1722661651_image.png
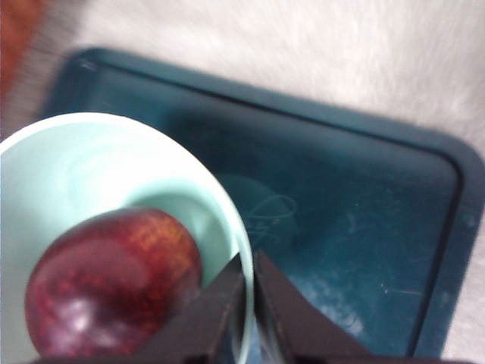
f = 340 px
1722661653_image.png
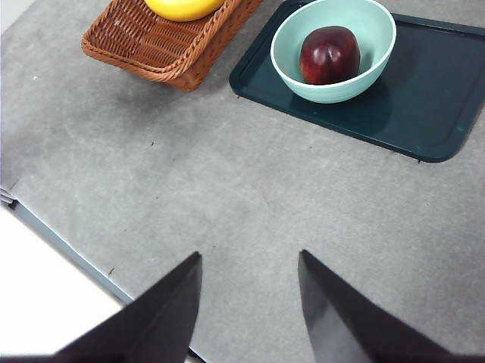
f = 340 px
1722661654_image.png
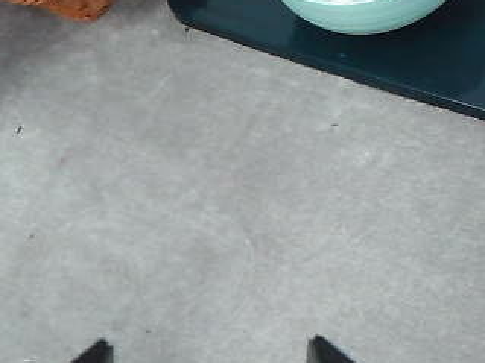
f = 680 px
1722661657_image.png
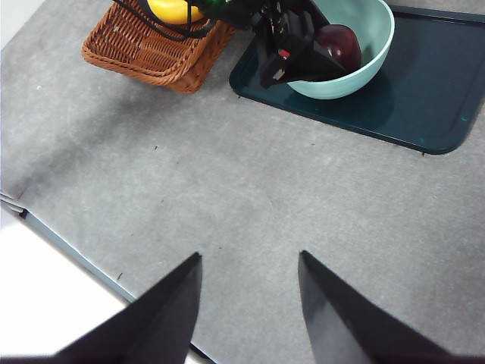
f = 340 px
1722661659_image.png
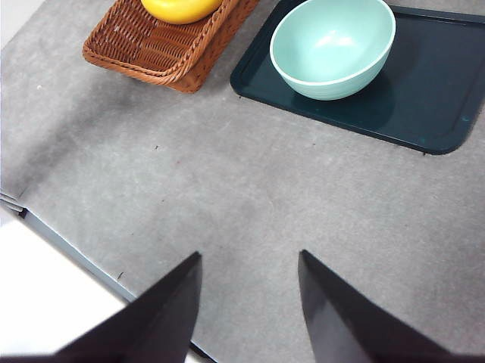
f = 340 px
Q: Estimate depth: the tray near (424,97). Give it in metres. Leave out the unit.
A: 0.335
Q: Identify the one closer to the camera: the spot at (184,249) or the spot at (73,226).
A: spot at (184,249)
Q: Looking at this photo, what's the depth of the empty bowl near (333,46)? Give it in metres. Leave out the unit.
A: 0.388
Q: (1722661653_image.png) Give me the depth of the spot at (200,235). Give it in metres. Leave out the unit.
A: 0.354
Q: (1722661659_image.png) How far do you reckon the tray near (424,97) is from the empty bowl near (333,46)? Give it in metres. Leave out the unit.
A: 0.117
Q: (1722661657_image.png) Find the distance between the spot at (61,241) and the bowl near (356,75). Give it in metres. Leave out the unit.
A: 0.385
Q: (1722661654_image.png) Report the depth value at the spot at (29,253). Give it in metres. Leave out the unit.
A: 0.382
